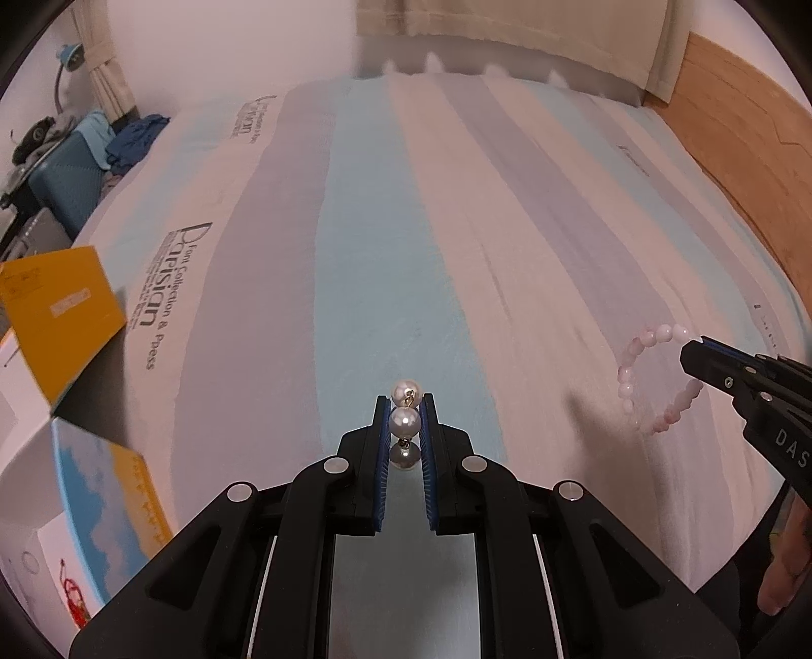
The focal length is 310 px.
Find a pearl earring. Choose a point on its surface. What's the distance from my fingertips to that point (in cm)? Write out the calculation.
Where the fingertips would meet: pixel (402, 414), depth ≈ 13.1 cm
Pearl earring: pixel (407, 394), depth ≈ 11.7 cm
Forward = object depth − fingertip depth = 11.7 − 13.1 = -1.4 cm
Right of the fingertips ≈ 0.2 cm
Down from the fingertips ≈ -1.1 cm
Distance = √(forward² + right² + down²) = √((-1.4)² + 0.2² + (-1.1)²) = 1.8 cm
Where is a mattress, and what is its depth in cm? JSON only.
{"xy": [303, 248], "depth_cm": 35.6}
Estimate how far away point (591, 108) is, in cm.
70.7
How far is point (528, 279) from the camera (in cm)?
32.9
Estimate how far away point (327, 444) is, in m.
0.23
